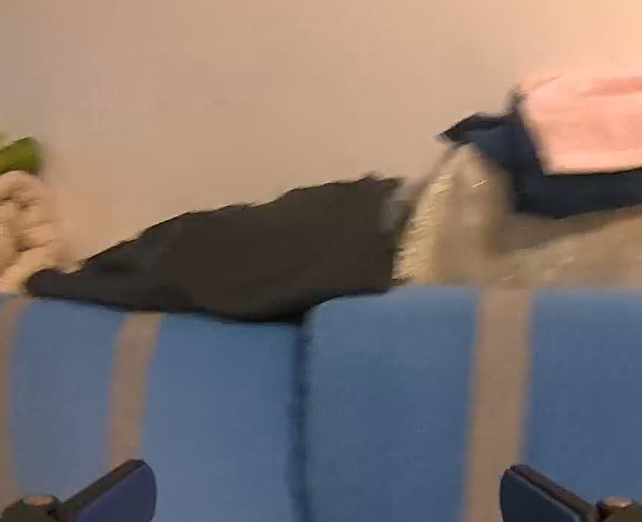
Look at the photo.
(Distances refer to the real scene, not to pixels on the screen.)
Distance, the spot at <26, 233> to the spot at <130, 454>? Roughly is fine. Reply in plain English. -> The spot at <26, 233> and the spot at <130, 454> sit about 57 centimetres from each other.
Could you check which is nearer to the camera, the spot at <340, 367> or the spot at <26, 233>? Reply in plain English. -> Of the spot at <340, 367> and the spot at <26, 233>, the camera is closer to the spot at <340, 367>.
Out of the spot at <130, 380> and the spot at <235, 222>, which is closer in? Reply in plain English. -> Of the spot at <130, 380> and the spot at <235, 222>, the shallower in depth is the spot at <130, 380>.
